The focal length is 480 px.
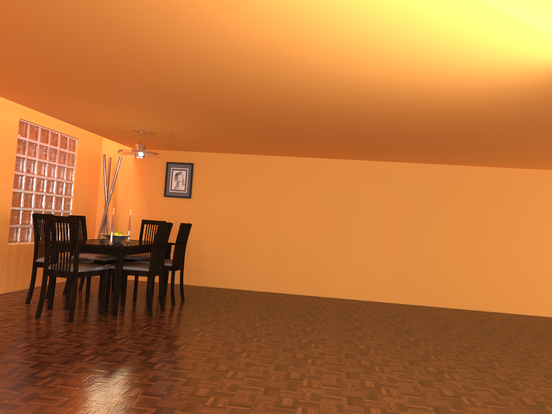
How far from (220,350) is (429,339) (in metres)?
1.79

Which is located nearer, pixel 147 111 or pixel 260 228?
pixel 147 111

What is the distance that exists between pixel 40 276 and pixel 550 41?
16.7 feet

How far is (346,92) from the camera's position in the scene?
3.03 meters

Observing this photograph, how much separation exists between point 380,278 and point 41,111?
409cm

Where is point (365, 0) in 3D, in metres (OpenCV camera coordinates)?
(0.34, -0.78, 1.80)

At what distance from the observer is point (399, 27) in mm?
2019

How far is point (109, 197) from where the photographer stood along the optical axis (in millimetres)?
5966

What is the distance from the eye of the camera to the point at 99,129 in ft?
16.5

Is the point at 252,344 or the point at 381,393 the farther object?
the point at 252,344

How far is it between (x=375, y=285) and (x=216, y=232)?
6.84ft

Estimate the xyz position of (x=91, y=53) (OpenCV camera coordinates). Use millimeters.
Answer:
(-1014, -842, 2626)

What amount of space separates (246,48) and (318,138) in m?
2.33

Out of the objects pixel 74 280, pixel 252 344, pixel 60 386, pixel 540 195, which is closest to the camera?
pixel 60 386

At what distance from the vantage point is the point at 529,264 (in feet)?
18.4

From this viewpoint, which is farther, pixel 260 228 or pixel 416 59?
pixel 260 228

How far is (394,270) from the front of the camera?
5.80 meters

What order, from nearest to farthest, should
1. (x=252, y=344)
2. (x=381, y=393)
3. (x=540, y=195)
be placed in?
1. (x=381, y=393)
2. (x=252, y=344)
3. (x=540, y=195)

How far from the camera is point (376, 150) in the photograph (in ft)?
16.7

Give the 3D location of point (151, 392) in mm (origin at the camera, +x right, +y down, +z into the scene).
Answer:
(-600, 894, 2308)

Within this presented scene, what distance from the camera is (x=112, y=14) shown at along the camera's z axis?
2.09m

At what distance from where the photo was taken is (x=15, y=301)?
4.30m

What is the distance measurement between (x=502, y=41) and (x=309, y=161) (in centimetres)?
396
